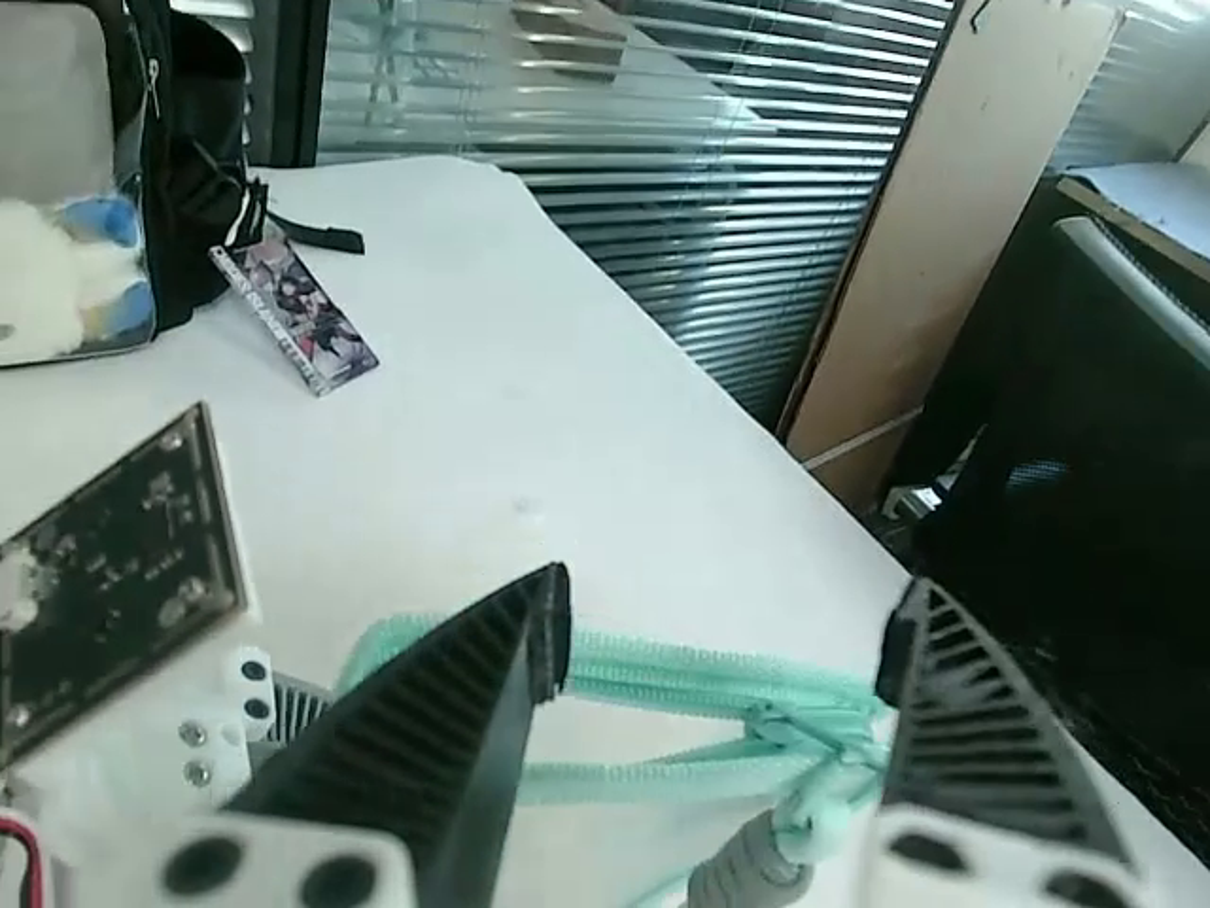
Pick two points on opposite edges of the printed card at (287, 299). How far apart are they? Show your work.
True span: about 9.7 cm
Endpoints: (248, 246), (348, 381)
Apparent span = sqrt((348 - 248)^2 + (381 - 246)^2) = 168 px
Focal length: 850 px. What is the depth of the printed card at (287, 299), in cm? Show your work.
Depth = focal length * true span / apparent span = 850 * 9.7 / 168 = 49.1 cm
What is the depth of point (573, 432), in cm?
54.0
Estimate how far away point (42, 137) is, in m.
0.380
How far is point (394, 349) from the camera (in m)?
0.545
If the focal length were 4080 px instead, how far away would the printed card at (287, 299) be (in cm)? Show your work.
Depth = focal length * true span / apparent span = 4080 * 9.7 / 168 = 235.6 cm
